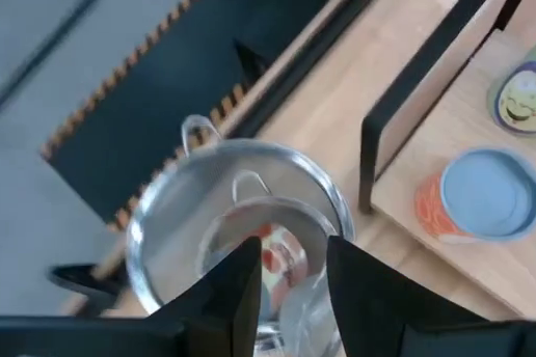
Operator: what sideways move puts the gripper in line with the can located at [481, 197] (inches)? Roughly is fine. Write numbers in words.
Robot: right five inches
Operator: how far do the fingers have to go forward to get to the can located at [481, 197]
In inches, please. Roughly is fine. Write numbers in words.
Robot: four inches
